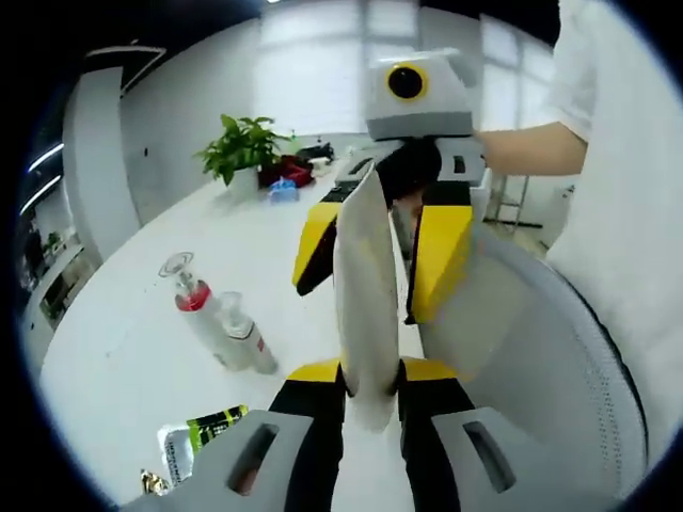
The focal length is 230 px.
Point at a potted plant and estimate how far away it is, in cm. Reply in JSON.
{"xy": [245, 148], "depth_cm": 68.0}
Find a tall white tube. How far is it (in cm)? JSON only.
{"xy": [364, 267], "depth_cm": 7.7}
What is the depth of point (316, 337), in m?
0.301
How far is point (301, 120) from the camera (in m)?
1.795
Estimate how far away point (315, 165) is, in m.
1.062
